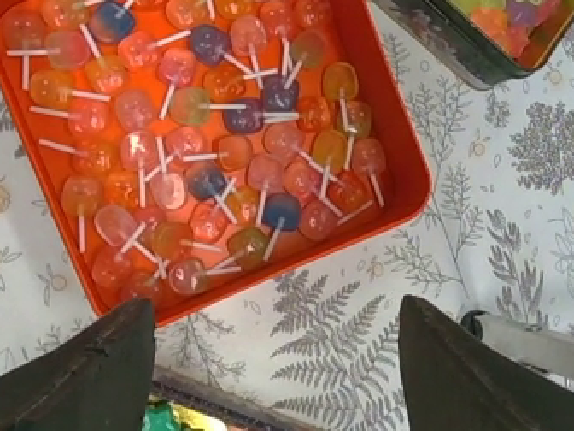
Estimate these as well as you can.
Query: Which of these is closer to the viewer: the surface at (568, 183) or the surface at (105, 265)?
Result: surface at (105, 265)
Query: How far is the surface at (364, 274) from me, looking through this camera, in inches?
Result: 16
Query: Where along the depth axis is the surface at (82, 325), counting from the camera, in inches?
Result: 14
Query: Camera-to-surface at (149, 216) range, in inches?
Result: 14
Query: Distance of the surface at (532, 200) relative to the surface at (424, 426), in inches?
Result: 13
